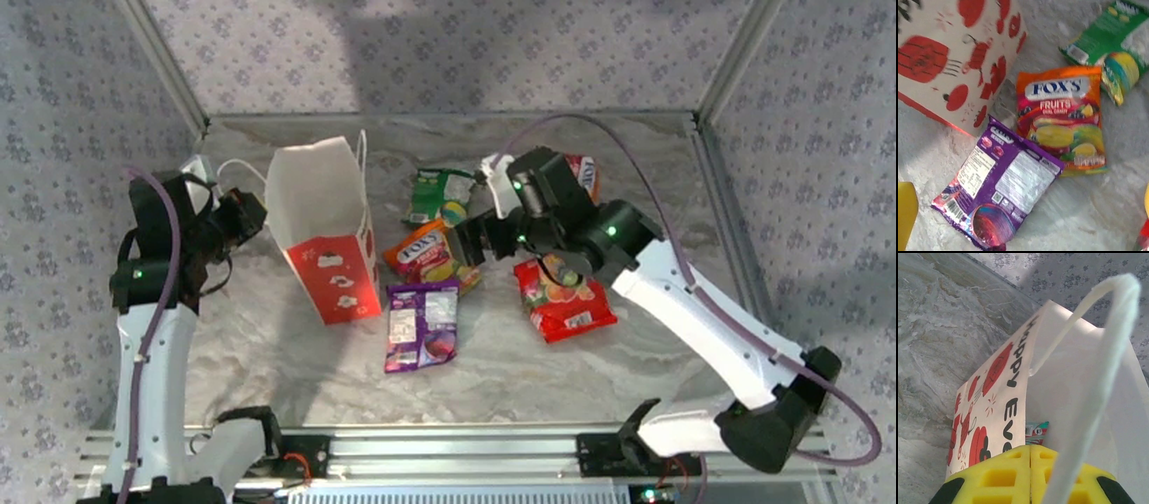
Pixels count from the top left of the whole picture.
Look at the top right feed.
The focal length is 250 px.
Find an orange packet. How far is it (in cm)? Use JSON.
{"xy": [1063, 114], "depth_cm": 35.7}
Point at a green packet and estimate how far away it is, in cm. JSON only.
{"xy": [1123, 41], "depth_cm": 36.7}
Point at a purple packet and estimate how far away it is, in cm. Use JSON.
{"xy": [996, 187], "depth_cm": 32.9}
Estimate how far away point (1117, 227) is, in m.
0.319
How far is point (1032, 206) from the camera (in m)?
0.317
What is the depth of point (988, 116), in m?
0.415
